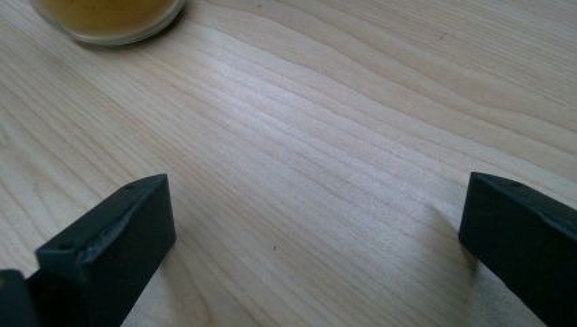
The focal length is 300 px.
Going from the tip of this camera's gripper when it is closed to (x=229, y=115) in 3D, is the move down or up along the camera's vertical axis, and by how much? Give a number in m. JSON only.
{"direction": "up", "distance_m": 0.032}

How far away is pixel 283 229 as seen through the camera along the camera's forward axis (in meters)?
0.130

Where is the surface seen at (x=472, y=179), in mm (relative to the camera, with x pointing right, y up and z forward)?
(55, -5, 88)

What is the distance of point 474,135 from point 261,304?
12.5 cm

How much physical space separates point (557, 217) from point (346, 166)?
0.270 ft

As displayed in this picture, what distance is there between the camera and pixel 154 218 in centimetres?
8.0

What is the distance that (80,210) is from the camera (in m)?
0.139

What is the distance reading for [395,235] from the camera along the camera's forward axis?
126mm

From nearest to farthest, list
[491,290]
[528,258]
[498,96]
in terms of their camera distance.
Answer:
[528,258]
[491,290]
[498,96]

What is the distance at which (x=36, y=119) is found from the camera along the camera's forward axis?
0.163 metres

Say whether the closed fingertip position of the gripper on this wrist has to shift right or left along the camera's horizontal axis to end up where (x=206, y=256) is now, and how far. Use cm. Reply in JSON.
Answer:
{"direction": "left", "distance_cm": 4.4}

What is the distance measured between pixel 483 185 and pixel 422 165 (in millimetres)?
55

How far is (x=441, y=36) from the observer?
0.169 m

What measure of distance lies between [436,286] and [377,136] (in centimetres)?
7.0

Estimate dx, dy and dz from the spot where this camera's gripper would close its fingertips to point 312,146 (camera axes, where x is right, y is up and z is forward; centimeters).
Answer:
(0.3, 1.5, 3.3)

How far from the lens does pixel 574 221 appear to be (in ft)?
0.209

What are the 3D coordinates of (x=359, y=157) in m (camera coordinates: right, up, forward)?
(0.034, 0.003, 0.142)

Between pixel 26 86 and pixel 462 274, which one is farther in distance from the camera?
pixel 26 86

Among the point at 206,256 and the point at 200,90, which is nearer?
the point at 206,256

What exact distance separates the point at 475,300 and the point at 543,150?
7.9 centimetres

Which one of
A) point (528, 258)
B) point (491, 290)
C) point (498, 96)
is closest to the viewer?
point (528, 258)

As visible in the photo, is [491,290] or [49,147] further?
[49,147]

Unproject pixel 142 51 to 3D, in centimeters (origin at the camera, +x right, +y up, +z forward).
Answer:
(-8.9, 6.8, 18.0)

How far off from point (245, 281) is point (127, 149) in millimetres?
91

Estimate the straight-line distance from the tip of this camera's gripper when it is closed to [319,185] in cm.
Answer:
2.6

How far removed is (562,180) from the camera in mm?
131

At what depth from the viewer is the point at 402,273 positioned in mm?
120
